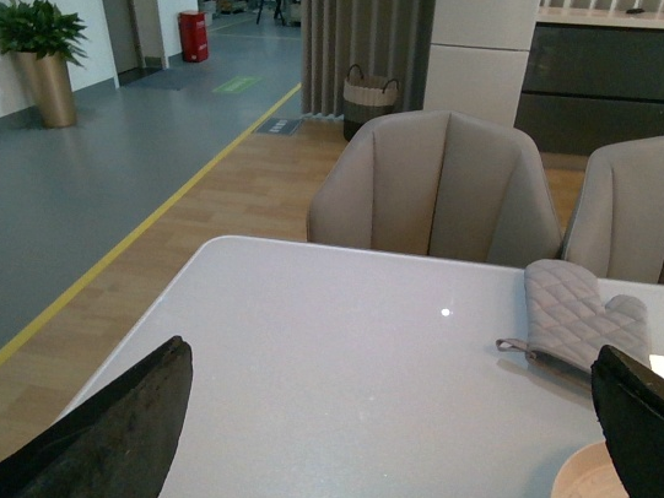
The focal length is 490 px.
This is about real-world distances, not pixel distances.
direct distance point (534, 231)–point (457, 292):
0.221 m
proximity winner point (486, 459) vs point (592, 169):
point (486, 459)
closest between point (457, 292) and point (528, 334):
point (528, 334)
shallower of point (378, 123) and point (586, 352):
point (586, 352)
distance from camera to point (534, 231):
0.824 m
